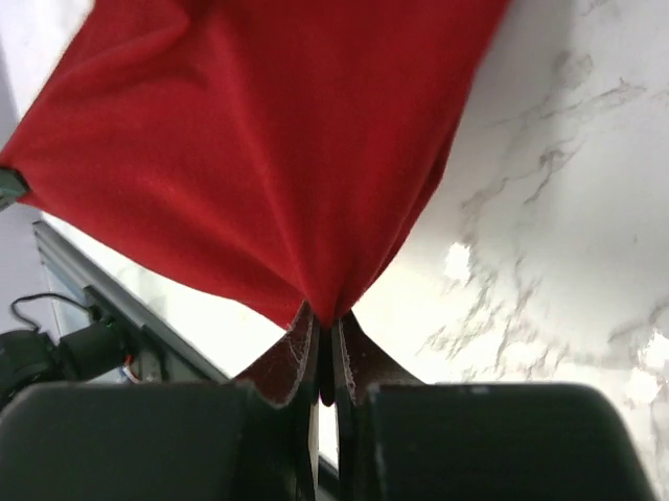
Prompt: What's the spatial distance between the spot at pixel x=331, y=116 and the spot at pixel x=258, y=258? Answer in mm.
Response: 67mm

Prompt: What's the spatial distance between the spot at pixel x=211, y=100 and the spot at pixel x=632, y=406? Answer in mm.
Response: 223mm

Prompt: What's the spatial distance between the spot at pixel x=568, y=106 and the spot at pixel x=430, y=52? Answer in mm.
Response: 54mm

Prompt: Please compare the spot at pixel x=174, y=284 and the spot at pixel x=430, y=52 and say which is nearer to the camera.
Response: the spot at pixel x=430, y=52

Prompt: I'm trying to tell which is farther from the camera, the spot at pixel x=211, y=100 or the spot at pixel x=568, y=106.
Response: the spot at pixel x=211, y=100

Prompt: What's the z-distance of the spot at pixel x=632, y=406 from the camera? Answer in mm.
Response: 159mm

